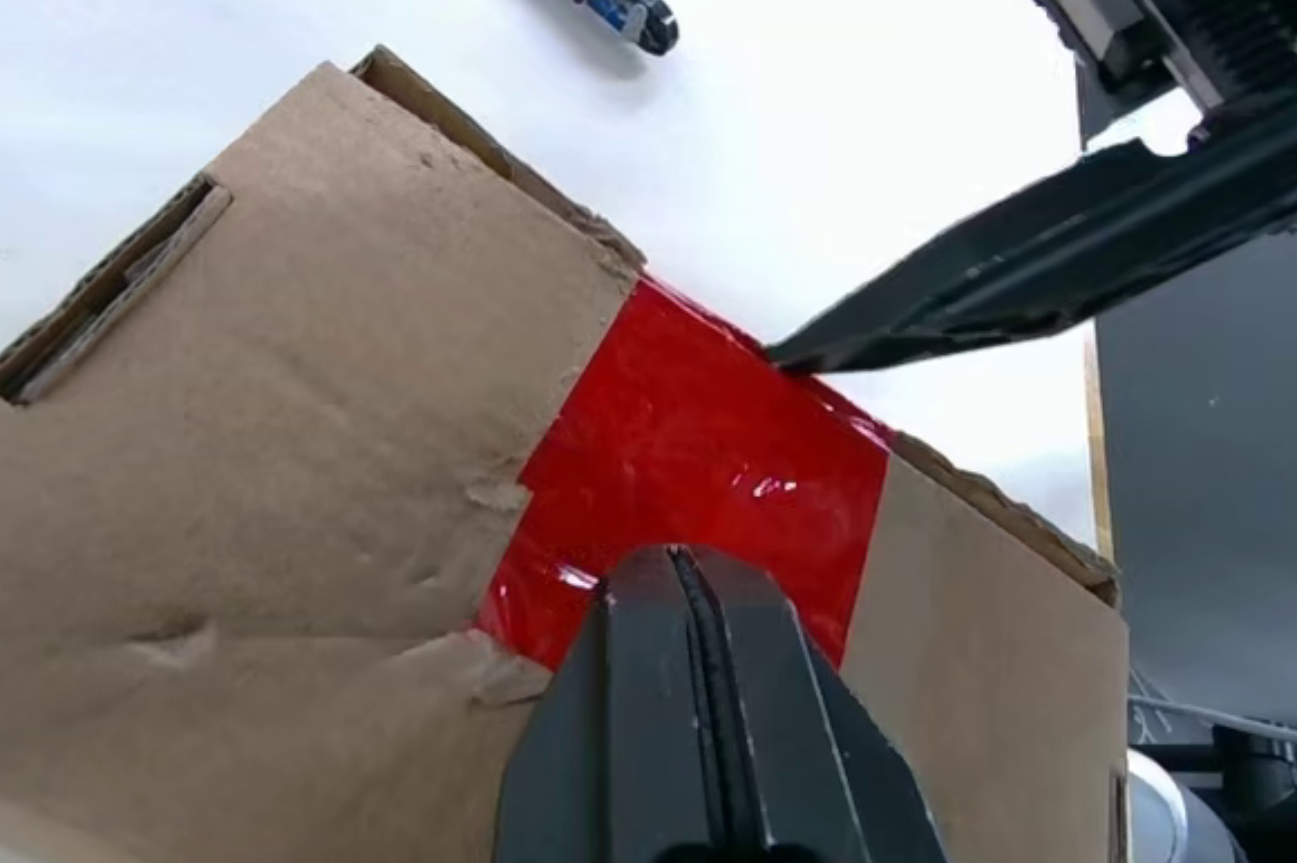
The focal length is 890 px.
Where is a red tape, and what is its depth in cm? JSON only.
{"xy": [692, 463], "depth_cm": 11.8}
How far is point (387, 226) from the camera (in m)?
0.104
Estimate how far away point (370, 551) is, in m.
0.091
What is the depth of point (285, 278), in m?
0.096
